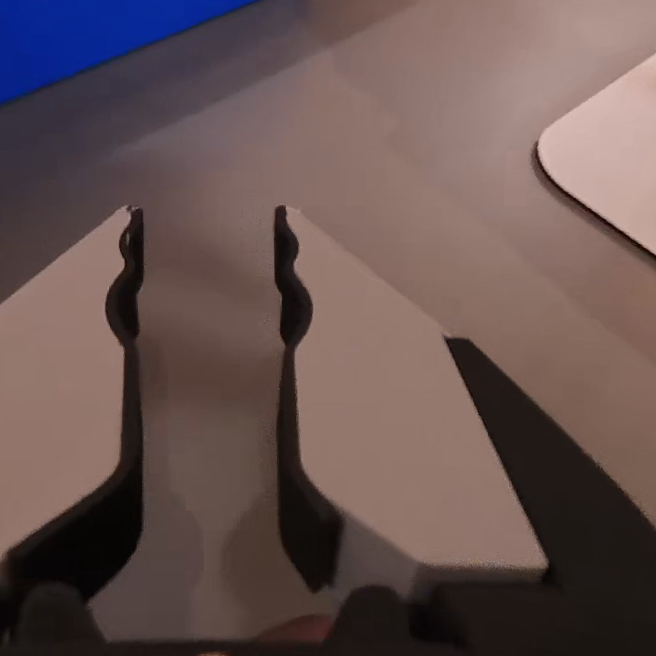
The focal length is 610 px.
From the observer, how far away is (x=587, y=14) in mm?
376

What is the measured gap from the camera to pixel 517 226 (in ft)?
0.898

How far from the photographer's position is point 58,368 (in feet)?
0.270

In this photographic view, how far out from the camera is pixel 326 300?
0.340ft

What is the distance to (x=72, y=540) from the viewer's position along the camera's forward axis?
6.5 cm

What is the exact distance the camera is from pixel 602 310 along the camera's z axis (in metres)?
0.260

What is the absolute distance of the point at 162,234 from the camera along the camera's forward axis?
23.0 cm

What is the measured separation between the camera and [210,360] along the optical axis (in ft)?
0.684

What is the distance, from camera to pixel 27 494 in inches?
2.61
